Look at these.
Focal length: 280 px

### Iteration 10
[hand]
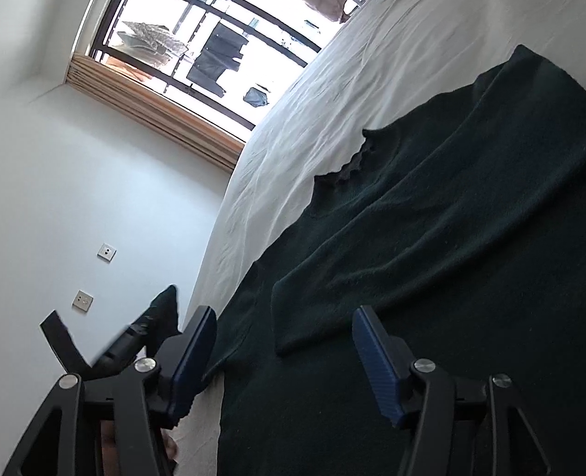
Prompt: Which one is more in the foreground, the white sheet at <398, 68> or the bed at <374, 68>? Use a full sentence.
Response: Between the white sheet at <398, 68> and the bed at <374, 68>, the one closer to the camera is the white sheet.

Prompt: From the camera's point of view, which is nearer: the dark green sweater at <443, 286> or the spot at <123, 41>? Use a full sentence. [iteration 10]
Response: Checking the dark green sweater at <443, 286> against the spot at <123, 41>, the one with less depth is the dark green sweater at <443, 286>.

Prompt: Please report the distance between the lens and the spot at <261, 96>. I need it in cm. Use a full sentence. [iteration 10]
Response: The spot at <261, 96> sits 244.1 cm from the camera.


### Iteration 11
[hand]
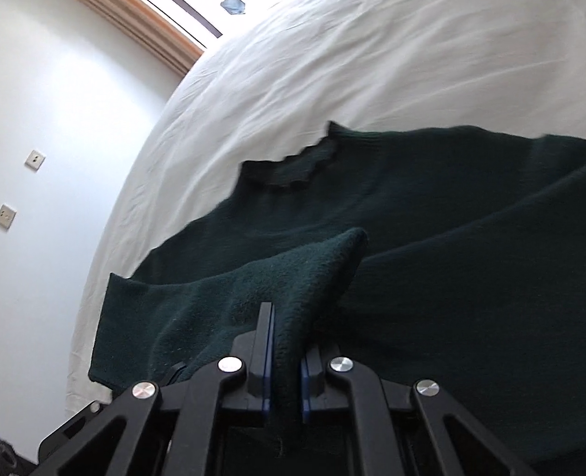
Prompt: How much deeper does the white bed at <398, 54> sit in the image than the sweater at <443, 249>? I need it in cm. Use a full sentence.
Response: Relative to the camera, the white bed at <398, 54> is deeper than the sweater at <443, 249> by 12.4 cm.

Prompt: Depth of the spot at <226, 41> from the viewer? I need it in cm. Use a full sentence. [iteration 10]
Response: The spot at <226, 41> sits 204.3 cm from the camera.

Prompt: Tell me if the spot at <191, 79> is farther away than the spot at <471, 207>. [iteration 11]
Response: Yes

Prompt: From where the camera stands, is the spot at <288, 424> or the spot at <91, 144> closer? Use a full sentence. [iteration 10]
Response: Depth-wise, of the spot at <288, 424> and the spot at <91, 144>, the nearer is the spot at <288, 424>.

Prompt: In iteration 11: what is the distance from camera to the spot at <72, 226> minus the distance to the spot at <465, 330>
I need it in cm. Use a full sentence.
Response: Measured from the camera, the spot at <72, 226> sits behind the spot at <465, 330> by 100.9 cm.

